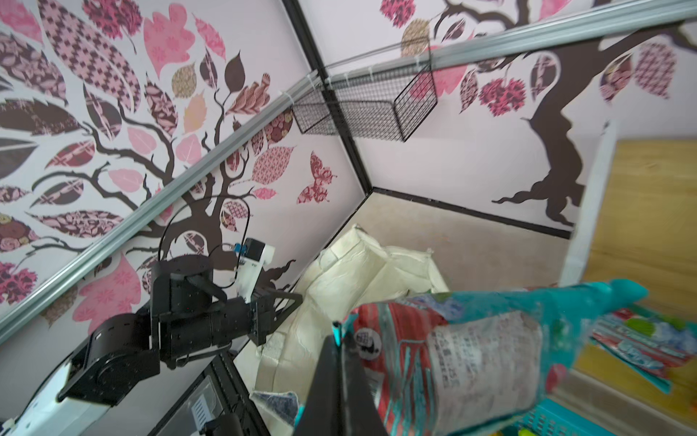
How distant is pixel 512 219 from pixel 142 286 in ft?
3.12

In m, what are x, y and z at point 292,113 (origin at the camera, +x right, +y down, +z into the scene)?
(-0.140, -0.268, 0.749)

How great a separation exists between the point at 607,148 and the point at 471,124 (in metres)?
0.36

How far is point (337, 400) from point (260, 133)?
28.03 inches

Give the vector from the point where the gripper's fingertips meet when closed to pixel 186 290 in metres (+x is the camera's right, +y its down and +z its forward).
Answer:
(-0.192, 0.049, 0.216)

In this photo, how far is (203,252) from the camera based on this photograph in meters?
0.66

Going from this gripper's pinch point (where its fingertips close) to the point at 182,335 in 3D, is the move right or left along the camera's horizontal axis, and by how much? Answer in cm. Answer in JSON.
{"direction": "left", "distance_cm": 20.5}

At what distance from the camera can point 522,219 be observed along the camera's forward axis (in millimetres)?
642

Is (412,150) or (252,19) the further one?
(412,150)

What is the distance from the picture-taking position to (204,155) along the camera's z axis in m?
0.61

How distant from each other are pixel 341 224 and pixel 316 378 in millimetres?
918

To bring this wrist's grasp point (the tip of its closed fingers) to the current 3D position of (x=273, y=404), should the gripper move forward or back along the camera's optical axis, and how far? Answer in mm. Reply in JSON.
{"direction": "forward", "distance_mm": 251}

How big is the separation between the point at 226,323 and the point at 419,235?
22.13 inches

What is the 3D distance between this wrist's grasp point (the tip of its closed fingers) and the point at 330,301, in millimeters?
413

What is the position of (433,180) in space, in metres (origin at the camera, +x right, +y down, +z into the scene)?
(0.304, -0.081, 0.779)

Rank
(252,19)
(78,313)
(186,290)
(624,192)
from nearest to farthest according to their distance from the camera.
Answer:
(624,192)
(186,290)
(78,313)
(252,19)

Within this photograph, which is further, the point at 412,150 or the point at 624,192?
the point at 412,150

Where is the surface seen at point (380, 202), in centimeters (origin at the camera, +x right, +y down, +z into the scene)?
(15.6, -1.6, 91.6)

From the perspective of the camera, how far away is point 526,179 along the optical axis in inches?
23.17

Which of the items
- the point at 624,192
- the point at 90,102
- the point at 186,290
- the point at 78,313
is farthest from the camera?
the point at 78,313

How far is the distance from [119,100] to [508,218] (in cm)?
94.7

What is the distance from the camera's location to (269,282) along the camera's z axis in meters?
0.82

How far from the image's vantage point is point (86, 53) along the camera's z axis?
1.481ft

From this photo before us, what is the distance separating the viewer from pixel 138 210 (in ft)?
1.75

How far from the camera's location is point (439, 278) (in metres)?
0.33

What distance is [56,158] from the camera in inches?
17.88

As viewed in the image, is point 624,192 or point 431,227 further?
point 431,227
